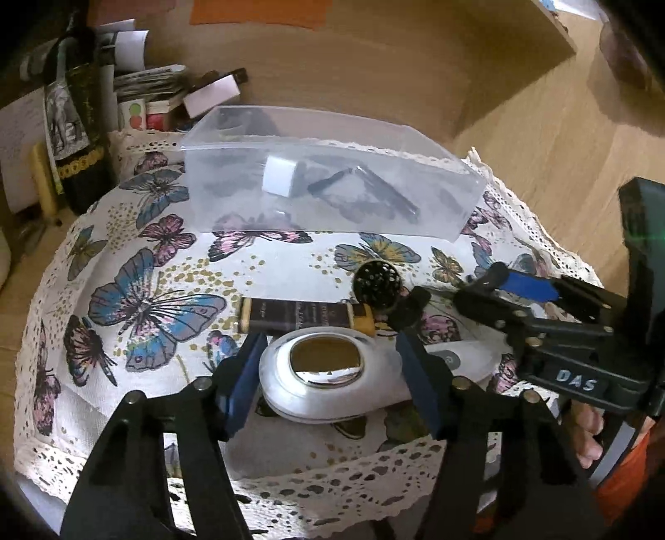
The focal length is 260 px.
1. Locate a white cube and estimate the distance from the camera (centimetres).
(279, 179), 16.7 cm
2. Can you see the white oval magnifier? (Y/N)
Y
